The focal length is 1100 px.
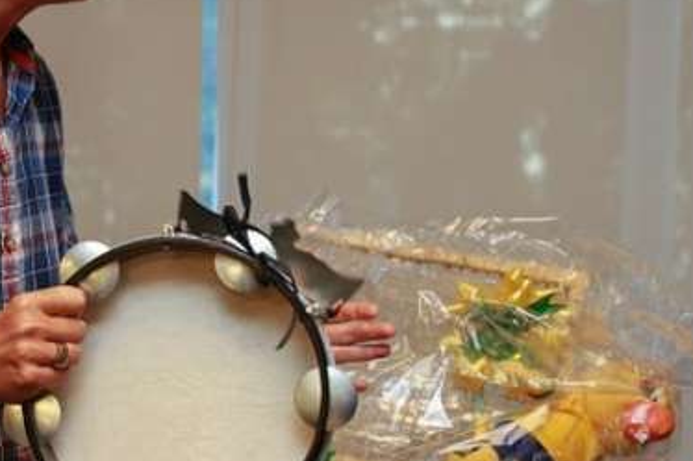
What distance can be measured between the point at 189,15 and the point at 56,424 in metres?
1.77

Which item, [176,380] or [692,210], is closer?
[176,380]

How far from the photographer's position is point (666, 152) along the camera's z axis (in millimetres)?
2420

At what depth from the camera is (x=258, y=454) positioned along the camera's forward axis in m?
1.00

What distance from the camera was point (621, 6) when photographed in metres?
2.41

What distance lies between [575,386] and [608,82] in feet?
4.35

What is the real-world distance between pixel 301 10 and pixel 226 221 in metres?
1.66

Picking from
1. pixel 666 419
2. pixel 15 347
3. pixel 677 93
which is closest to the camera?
pixel 15 347

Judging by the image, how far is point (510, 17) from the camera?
97.2 inches

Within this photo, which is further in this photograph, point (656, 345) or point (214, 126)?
point (214, 126)

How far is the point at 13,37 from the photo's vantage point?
1240 mm

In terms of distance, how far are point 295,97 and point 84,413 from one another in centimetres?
165

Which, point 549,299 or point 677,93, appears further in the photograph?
point 677,93

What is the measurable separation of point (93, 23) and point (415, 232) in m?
1.44

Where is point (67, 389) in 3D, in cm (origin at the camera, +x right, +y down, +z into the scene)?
(-26, 15, 101)

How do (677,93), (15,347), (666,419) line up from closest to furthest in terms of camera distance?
(15,347), (666,419), (677,93)

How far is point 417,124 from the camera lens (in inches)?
99.8

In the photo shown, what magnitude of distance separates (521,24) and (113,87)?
995 mm

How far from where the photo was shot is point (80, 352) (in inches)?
39.1

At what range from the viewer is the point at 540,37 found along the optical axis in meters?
2.46

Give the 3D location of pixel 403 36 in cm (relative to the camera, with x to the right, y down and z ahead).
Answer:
(13, -45, 252)

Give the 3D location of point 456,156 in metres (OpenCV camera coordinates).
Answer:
(0.25, -0.17, 2.53)

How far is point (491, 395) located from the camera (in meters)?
1.29
